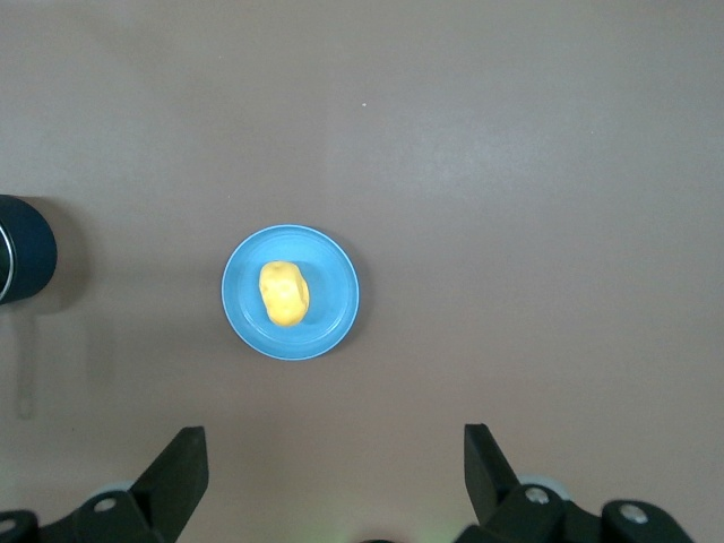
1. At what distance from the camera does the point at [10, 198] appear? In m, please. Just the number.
0.618
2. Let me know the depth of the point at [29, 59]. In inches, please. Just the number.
24.2
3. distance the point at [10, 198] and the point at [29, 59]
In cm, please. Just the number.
19.9
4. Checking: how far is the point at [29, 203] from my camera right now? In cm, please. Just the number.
64.6
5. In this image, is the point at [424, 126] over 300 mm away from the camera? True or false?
true
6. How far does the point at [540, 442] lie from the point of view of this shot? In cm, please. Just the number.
66.7
